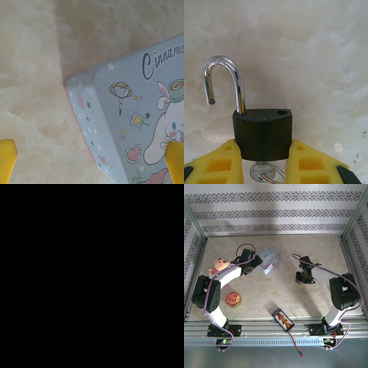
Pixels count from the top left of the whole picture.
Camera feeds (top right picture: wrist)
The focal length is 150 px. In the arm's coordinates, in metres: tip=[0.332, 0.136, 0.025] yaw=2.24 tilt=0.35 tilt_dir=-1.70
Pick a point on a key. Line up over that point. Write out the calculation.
Key: at (262, 172)
Spot straight below the gripper: (265, 138)
Gap right in the image ≈ 0.001 m
Gap up in the image ≈ -0.020 m
Image right, in the arm's axes = (cos(yaw), sin(yaw)) = (cos(2.24), sin(2.24)) = (-0.620, 0.784)
Image up, in the arm's axes = (-sin(yaw), cos(yaw)) = (-0.784, -0.620)
Move = gap right * image right + gap up * image up = 0.001 * (-0.620, 0.784) + (-0.020) * (-0.784, -0.620) = (0.015, 0.013) m
Goal = tip + move = (0.332, 0.136) + (0.015, 0.013) = (0.347, 0.149) m
Length of the move = sqrt(0.015^2 + 0.013^2) = 0.01985 m
Already lined up (within 0.02 m)? 0.01985 < 0.02, so yes
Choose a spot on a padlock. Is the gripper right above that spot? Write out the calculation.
Padlock: at (262, 134)
Spot straight below the gripper: (265, 138)
Gap right in the image ≈ 0.004 m
Gap up in the image ≈ 0.016 m
Image right, in the arm's axes = (cos(yaw), sin(yaw)) = (cos(2.24), sin(2.24)) = (-0.620, 0.784)
Image up, in the arm's axes = (-sin(yaw), cos(yaw)) = (-0.784, -0.620)
Move = gap right * image right + gap up * image up = 0.004 * (-0.620, 0.784) + 0.016 * (-0.784, -0.620) = (-0.015, -0.007) m
Goal = tip + move = (0.332, 0.136) + (-0.015, -0.007) = (0.317, 0.129) m
Length of the move = sqrt((-0.015)^2 + (-0.007)^2) = 0.017 m
Lined up (within 0.02 m)? 0.017 < 0.02, so yes
